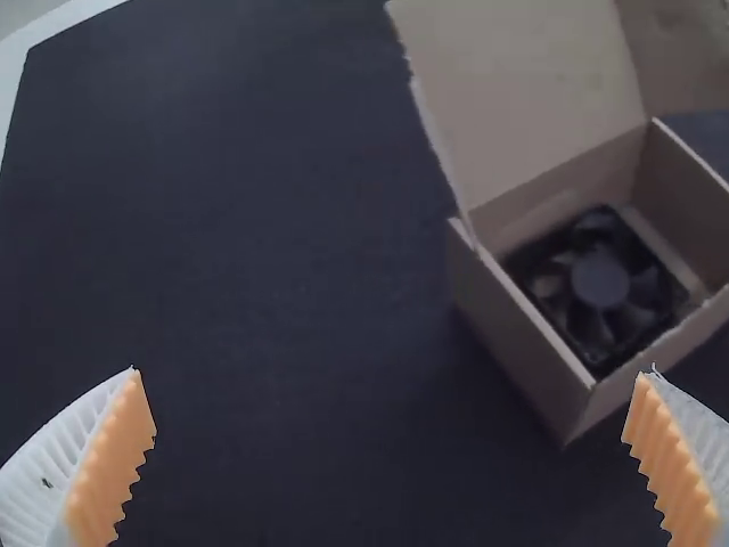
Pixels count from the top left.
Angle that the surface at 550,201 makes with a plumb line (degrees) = 4
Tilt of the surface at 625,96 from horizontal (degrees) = 65
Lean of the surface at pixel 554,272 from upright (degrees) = 66
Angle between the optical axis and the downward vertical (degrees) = 36
